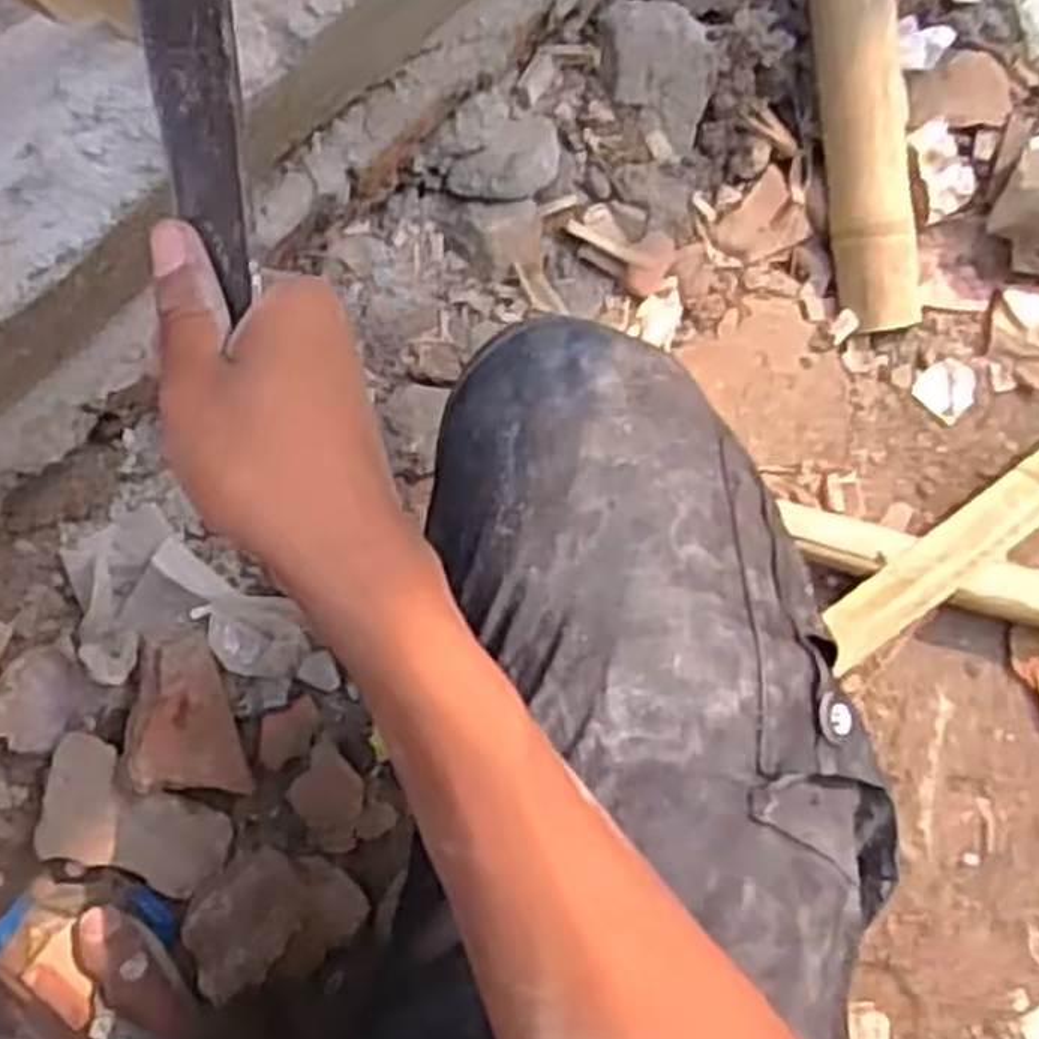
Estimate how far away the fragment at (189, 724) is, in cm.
68.3
